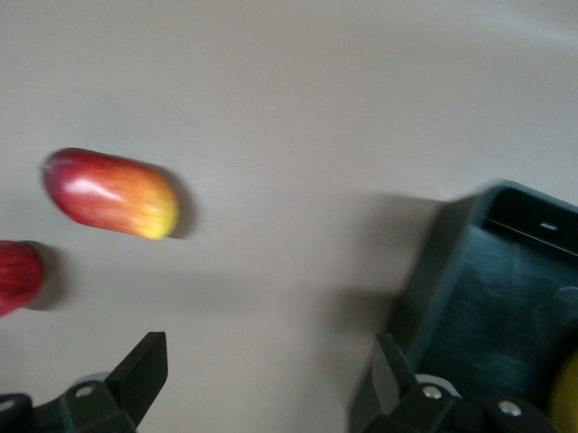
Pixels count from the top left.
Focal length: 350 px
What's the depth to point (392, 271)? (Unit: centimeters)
That's 31.6 cm.
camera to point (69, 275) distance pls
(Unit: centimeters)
Somewhere near 34.3 cm.
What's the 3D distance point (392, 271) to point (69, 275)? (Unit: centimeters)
It comes to 31.1 cm.
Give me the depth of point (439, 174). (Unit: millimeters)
Looks like 309 mm.
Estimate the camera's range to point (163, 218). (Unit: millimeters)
The camera is 292 mm from point (163, 218).
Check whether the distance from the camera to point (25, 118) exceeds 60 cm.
No.
